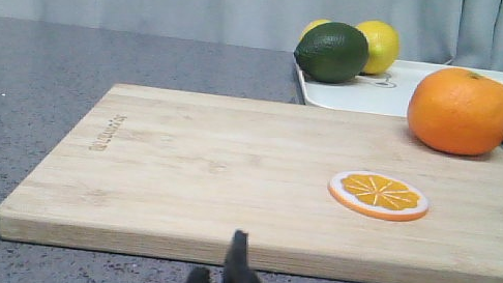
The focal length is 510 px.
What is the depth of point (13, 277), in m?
0.23
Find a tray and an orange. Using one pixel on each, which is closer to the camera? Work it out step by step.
Tray: pixel (384, 93), depth: about 58.9 cm
Orange: pixel (462, 111), depth: about 36.4 cm
Comparison: 36.4 < 58.9
Closer to the camera: orange
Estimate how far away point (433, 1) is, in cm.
72.2
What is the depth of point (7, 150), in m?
0.35
